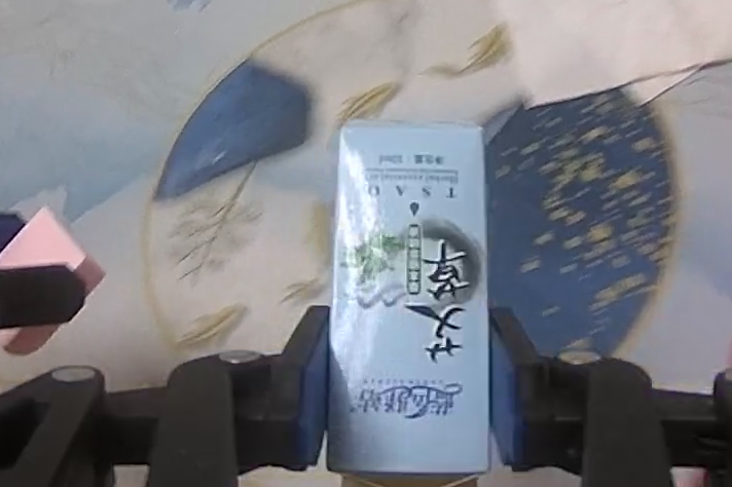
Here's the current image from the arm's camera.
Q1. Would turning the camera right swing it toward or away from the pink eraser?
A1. away from

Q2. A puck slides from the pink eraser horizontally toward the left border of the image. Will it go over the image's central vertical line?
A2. no

